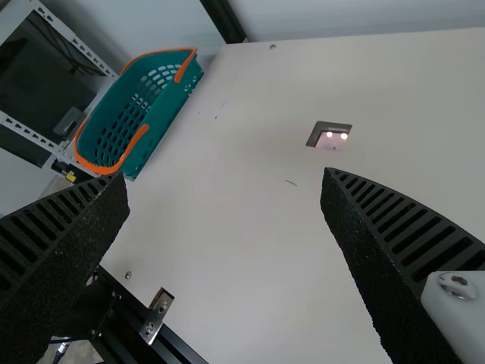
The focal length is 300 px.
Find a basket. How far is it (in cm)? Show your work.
Position in the image: (118, 136)
Edges: (95, 172), (175, 49)
Span in pixels = sqrt((175 - 95)^2 + (172 - 49)^2) = 147 px
True span: about 38.6 cm
Depth = focal length * true span / span in pixels = 300 * 38.6 / 147 = 78.8 cm
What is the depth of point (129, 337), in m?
0.489
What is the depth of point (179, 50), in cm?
78.1
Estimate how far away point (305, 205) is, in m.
0.438
